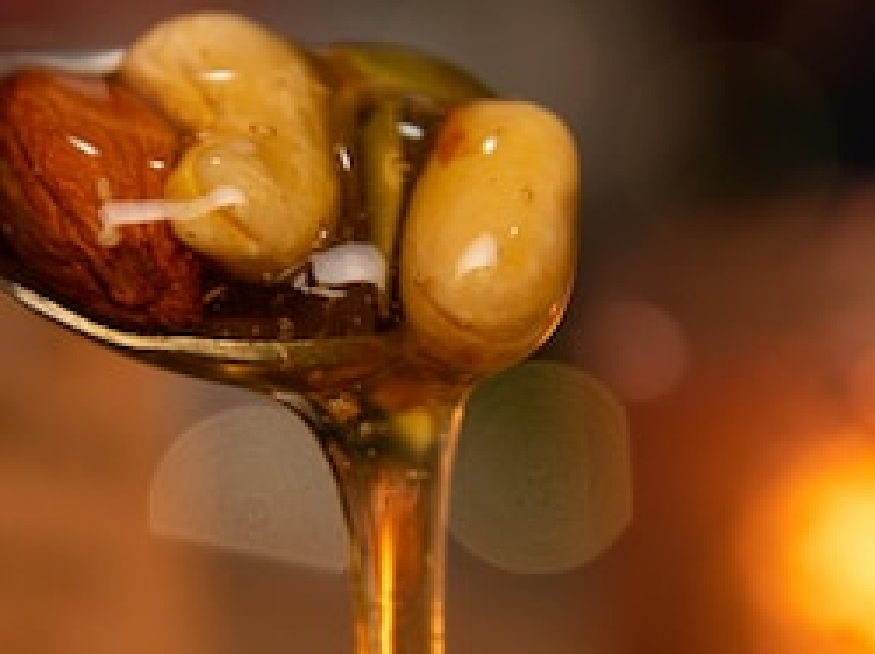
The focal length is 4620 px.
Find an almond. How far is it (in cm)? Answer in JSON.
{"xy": [71, 190], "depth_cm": 28.4}
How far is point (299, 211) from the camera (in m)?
0.28
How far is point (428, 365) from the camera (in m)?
0.28
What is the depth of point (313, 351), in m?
0.28
